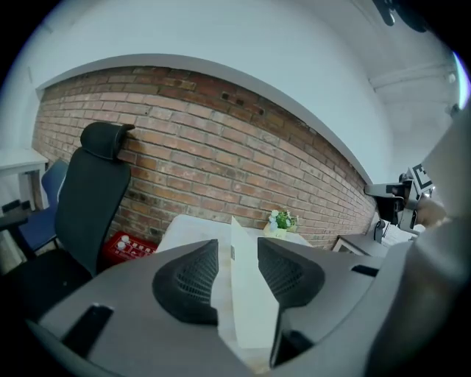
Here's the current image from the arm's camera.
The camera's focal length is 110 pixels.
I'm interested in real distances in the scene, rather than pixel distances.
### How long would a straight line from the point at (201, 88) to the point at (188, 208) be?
roughly 58 centimetres

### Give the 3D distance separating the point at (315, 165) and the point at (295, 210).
roughly 33 centimetres

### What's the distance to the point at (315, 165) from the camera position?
roughly 64 centimetres

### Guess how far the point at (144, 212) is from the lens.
roughly 46 centimetres

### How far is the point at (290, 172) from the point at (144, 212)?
roughly 82 centimetres

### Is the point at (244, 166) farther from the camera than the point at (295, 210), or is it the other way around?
the point at (295, 210)

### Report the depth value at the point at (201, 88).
roughly 41 centimetres

